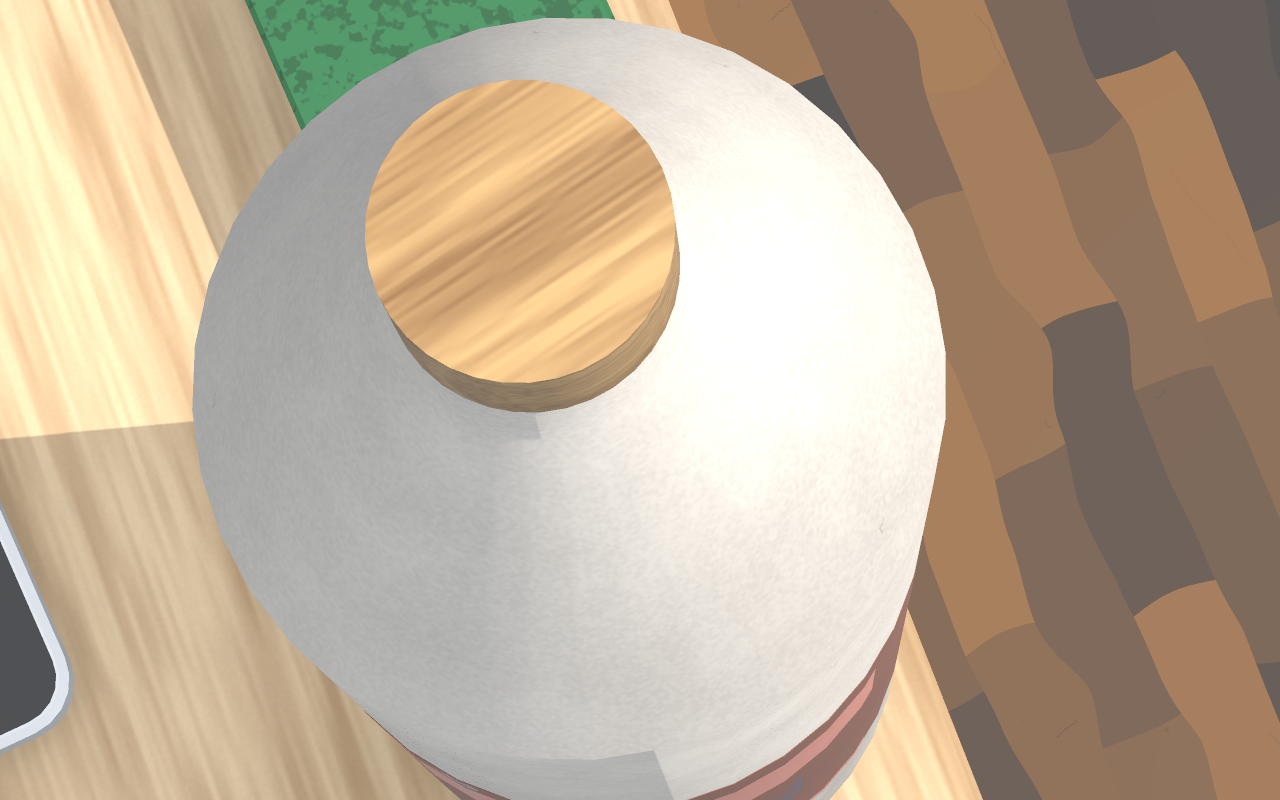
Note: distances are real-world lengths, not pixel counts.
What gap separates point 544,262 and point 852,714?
0.195 m

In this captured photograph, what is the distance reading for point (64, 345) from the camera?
69.0 cm

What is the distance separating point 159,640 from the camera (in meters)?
0.680

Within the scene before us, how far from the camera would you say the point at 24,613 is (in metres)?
0.673

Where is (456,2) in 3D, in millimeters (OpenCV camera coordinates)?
(-31, -68, 656)

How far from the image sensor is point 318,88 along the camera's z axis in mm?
655

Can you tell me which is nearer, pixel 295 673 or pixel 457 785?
pixel 457 785

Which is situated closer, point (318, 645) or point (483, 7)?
point (318, 645)

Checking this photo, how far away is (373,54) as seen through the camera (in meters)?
0.655

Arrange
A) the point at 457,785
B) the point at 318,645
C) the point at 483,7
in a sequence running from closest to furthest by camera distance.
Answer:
1. the point at 318,645
2. the point at 457,785
3. the point at 483,7

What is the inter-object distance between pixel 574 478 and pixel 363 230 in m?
0.035

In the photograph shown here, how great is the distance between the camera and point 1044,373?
141.3cm

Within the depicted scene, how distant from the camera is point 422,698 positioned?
43.6 centimetres

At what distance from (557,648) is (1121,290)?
3.329 feet

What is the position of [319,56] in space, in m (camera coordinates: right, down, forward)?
(-0.055, -0.058, 0.656)

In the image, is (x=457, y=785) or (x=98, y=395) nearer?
(x=457, y=785)

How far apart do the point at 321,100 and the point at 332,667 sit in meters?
0.229

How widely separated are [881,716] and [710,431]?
27.5 centimetres

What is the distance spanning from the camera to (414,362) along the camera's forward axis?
38.7 centimetres

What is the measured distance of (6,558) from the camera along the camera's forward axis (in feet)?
2.215

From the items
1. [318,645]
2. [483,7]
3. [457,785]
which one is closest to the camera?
[318,645]

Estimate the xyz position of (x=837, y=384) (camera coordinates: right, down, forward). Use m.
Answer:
(0.022, -0.002, 0.423)

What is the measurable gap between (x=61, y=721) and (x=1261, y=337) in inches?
31.86
